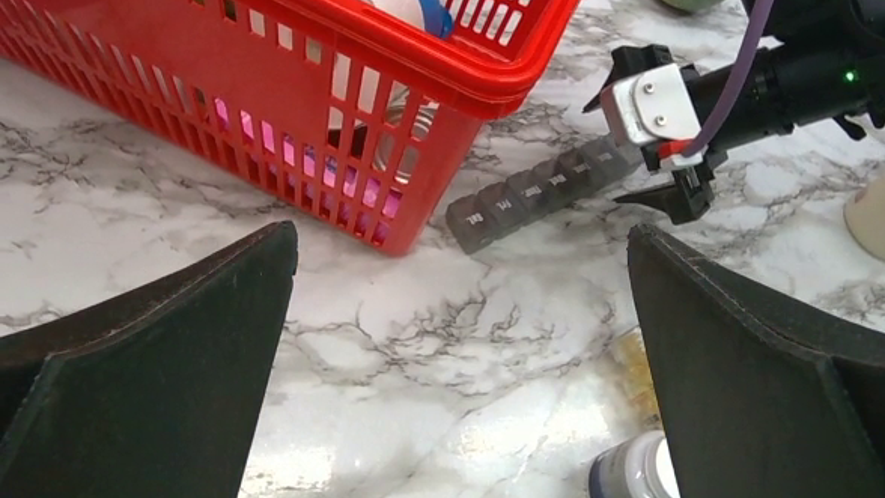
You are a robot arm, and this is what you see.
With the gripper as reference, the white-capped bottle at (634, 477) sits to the right.
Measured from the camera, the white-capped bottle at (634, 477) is 32.9 cm away.
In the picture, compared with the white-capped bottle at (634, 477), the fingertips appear higher.
